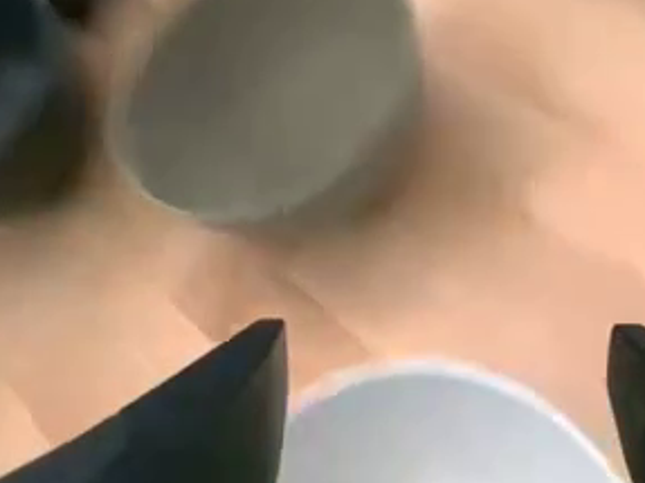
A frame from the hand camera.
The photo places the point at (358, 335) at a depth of 0.34 m.
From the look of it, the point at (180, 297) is 0.39 m from the camera.
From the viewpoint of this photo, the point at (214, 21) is 0.38 m away.
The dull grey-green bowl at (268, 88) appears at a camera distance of 0.40 m.
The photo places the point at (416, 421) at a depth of 0.26 m.
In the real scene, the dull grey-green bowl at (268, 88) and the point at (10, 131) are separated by 0.14 m, point to point.
